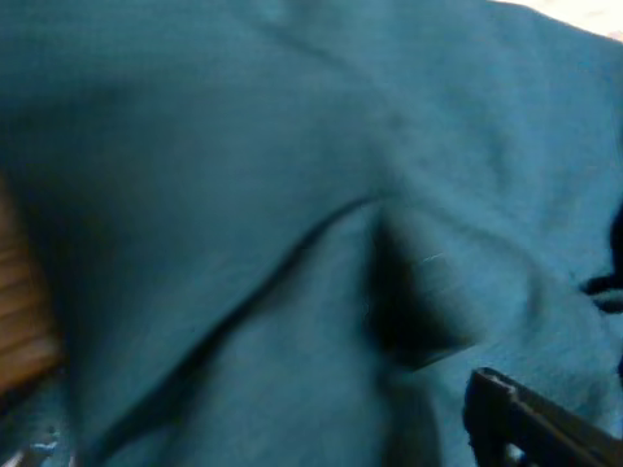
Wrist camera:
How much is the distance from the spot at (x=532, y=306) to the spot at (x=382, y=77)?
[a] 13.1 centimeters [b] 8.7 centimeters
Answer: [b]
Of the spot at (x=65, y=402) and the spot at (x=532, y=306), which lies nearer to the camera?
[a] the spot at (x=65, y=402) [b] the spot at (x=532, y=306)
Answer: [a]
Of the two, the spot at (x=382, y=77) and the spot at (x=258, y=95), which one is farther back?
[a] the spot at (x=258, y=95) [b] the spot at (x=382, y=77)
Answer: [b]
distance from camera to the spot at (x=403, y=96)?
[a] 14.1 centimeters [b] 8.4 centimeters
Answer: [a]
